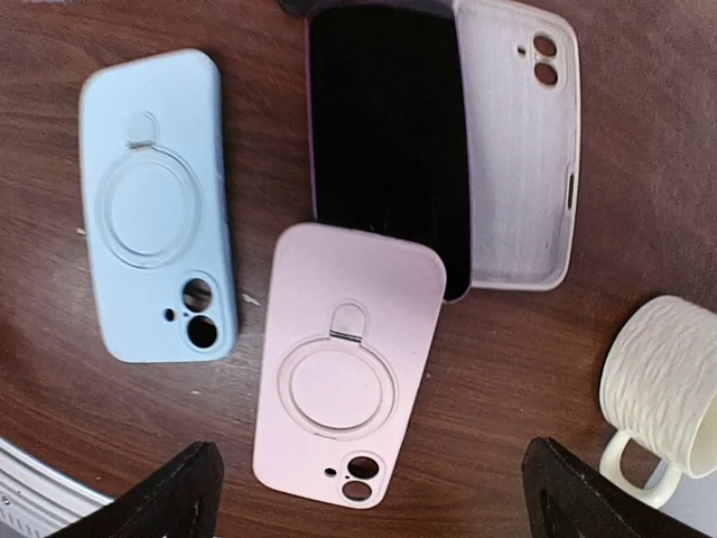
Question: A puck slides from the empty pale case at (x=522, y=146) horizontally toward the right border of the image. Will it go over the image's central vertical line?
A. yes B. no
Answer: B

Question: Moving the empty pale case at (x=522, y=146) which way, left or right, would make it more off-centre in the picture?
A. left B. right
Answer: B

